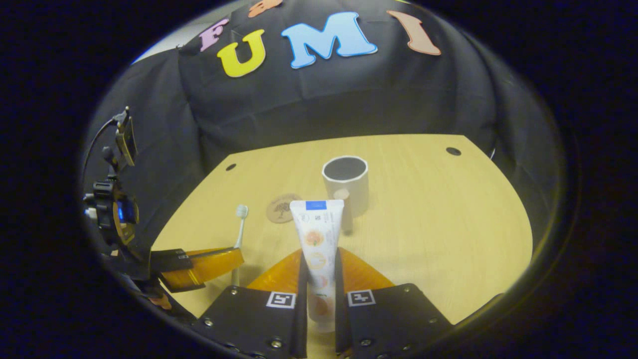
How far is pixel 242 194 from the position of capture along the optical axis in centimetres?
43.3

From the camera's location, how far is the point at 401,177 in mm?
344

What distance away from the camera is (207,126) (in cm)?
76.2

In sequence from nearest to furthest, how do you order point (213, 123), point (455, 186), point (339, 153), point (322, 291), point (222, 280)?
point (322, 291) < point (222, 280) < point (455, 186) < point (339, 153) < point (213, 123)

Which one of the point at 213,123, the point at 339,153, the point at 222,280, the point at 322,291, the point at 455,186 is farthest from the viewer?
the point at 213,123

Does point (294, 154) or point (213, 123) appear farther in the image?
point (213, 123)

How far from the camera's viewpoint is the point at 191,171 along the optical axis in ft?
2.64

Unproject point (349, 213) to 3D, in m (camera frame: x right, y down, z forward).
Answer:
(0.041, 0.048, 0.224)

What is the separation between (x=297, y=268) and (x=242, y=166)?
597 millimetres

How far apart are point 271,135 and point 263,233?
1.924ft

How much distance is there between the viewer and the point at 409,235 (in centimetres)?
22.4

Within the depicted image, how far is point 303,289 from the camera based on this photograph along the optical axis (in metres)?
0.08

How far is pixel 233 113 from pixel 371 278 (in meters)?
0.92

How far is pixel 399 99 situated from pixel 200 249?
81.8 cm

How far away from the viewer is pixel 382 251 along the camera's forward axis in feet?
0.72

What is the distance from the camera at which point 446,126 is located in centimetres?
45.9

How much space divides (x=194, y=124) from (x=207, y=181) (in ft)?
1.69

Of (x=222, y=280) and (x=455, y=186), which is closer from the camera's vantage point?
(x=222, y=280)

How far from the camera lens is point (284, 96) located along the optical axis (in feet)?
1.90

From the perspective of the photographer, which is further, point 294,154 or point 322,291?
point 294,154

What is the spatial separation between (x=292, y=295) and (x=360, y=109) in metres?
0.64

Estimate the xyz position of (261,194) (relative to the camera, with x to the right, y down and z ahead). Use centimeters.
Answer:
(-15.8, 3.0, 41.3)

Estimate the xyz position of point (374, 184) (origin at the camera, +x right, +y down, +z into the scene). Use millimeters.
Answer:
(123, 1, 348)
